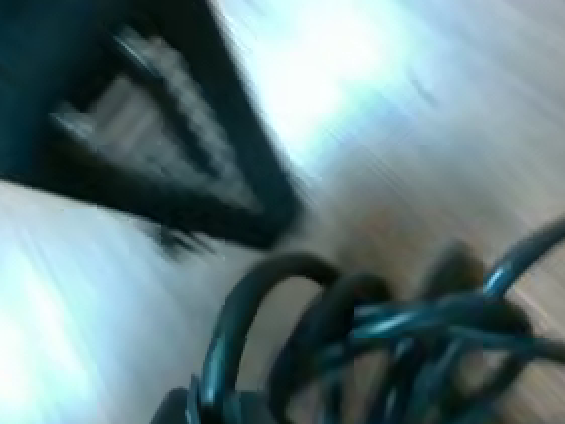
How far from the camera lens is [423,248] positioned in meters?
0.28

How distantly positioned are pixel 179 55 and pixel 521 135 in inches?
7.53

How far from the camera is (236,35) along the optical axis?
0.35 meters

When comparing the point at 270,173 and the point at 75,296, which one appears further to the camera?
the point at 75,296

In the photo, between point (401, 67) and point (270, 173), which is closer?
point (270, 173)

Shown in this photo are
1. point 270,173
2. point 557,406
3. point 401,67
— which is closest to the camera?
point 270,173

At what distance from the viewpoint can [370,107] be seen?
31.4cm

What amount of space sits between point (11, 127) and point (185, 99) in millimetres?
40

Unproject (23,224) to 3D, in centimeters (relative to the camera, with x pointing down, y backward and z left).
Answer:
(0.7, -35.6, 14.7)

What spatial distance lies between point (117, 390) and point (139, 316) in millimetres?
36

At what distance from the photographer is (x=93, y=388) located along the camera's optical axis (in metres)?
0.31

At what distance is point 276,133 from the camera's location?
0.33 m

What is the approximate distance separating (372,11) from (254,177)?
0.20 m

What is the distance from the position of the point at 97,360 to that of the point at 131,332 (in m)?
0.02

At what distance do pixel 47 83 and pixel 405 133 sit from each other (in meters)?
0.20

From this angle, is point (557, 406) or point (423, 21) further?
point (423, 21)

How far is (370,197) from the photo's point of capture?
29.9 centimetres

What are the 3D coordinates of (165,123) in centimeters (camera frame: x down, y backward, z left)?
(-2.1, -14.9, 2.7)

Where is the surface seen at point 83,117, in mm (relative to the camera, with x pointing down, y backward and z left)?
(-21, -138, 44)

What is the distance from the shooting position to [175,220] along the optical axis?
0.502ft

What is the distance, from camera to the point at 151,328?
0.31m

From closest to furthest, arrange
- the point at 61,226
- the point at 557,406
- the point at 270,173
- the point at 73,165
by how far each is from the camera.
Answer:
1. the point at 73,165
2. the point at 270,173
3. the point at 557,406
4. the point at 61,226

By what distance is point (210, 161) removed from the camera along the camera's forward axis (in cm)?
15.4
